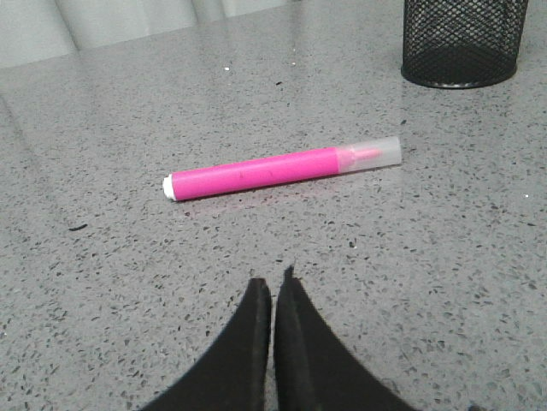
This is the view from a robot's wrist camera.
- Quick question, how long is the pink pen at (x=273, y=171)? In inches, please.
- About 5 inches, I think.
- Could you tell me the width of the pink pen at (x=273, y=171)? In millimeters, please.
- 15 millimeters wide.
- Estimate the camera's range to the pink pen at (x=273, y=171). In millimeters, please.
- It's roughly 229 millimeters from the lens.
